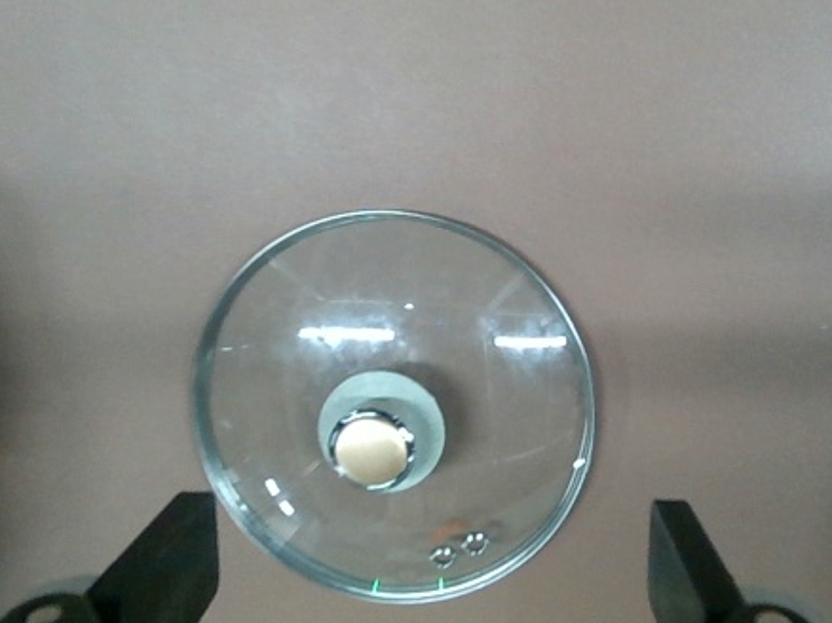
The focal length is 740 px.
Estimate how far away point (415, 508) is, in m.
0.444
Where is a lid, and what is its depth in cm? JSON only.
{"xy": [392, 390], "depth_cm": 40.0}
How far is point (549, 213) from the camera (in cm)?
41.6
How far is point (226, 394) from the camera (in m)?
0.442
